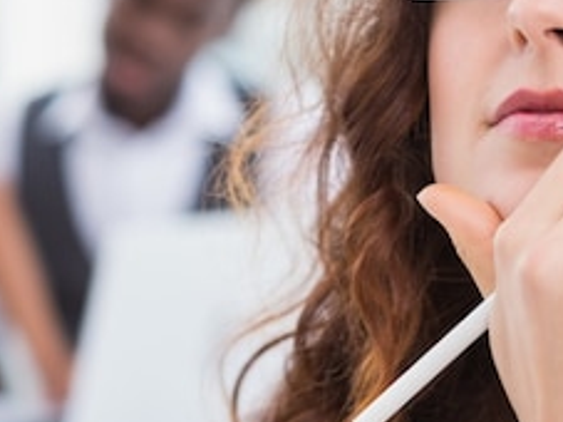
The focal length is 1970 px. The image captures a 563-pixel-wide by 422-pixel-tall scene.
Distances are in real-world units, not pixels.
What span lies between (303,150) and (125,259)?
849 mm

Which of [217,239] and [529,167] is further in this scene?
[217,239]

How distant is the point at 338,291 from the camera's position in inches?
61.5

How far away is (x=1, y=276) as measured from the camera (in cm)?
358

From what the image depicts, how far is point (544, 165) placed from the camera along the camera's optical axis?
1279 mm

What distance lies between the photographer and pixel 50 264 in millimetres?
3723

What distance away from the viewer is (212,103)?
374cm

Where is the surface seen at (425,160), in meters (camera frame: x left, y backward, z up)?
(-0.11, -1.53, 0.04)

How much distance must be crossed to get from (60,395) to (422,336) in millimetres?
2117

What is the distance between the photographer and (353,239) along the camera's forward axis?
152 cm

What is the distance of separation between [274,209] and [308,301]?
24 cm

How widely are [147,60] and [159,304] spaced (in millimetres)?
1275

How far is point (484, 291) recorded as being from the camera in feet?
4.20

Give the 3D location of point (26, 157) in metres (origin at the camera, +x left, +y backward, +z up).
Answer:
(0.49, -3.76, 0.10)

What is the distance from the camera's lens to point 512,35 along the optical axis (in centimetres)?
130

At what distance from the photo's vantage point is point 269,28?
3.95m

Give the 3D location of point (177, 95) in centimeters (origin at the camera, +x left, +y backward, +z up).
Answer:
(20, -372, 22)

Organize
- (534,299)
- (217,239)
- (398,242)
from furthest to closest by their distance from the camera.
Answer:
(217,239) → (398,242) → (534,299)

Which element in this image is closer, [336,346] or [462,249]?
[462,249]

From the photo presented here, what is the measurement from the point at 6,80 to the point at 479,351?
336 centimetres

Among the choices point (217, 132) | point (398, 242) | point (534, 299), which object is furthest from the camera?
point (217, 132)

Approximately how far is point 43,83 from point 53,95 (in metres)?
1.01

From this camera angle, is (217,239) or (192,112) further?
(192,112)
